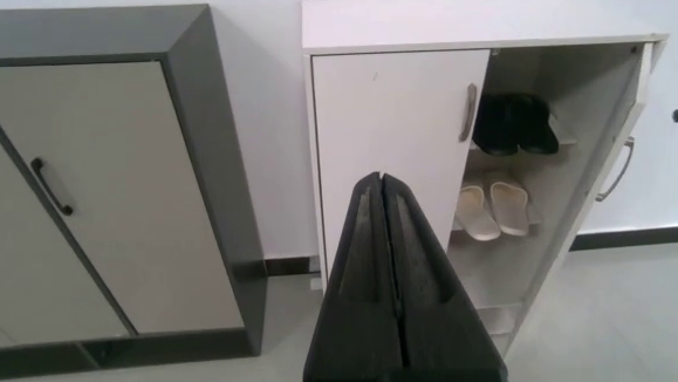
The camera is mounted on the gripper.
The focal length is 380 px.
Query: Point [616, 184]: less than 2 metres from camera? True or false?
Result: True.
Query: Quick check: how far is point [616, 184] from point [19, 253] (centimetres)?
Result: Roughly 141.1 centimetres in a straight line.
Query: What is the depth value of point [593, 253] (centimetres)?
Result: Roughly 116.6 centimetres.
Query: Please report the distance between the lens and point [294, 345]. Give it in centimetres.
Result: I'd estimate 100.9 centimetres.
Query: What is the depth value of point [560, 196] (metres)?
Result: Depth: 0.750 metres.
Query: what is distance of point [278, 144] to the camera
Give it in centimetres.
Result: That's 92.3 centimetres.
